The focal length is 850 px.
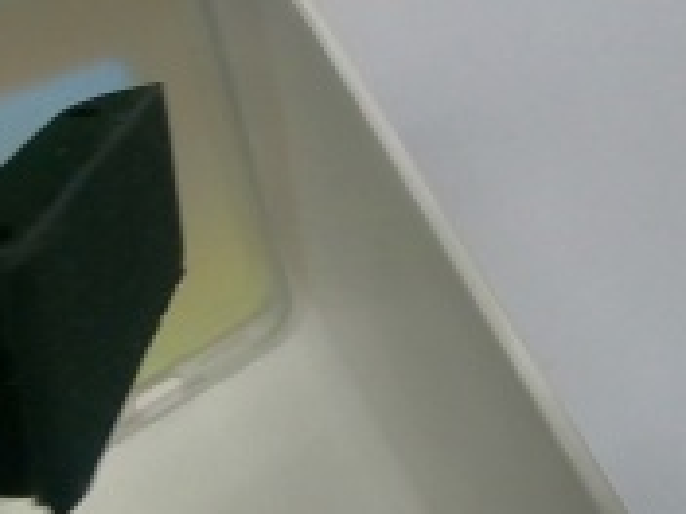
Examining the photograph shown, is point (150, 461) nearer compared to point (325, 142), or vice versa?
point (325, 142)

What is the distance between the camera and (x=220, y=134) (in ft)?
0.585

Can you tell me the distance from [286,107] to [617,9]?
0.489ft

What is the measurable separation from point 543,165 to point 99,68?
0.133 m

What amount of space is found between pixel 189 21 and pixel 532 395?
89 millimetres

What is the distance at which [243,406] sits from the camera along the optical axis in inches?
8.06

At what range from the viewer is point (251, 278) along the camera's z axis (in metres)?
0.209

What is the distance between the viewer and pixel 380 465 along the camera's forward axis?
7.91 inches

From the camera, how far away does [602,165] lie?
0.241 meters

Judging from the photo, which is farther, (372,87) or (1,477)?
(372,87)

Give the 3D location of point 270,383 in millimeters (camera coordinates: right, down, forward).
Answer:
(-17, 30, 207)

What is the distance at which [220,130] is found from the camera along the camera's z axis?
178 millimetres

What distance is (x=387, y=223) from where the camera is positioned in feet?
0.486

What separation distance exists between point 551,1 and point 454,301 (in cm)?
16.2

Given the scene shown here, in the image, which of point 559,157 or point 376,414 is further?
point 559,157

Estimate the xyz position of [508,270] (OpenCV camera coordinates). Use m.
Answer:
(0.045, 0.004, 0.226)

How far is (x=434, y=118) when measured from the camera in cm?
24.3

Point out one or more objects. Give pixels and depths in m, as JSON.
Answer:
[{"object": "white tray", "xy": [434, 231], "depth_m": 0.129}]
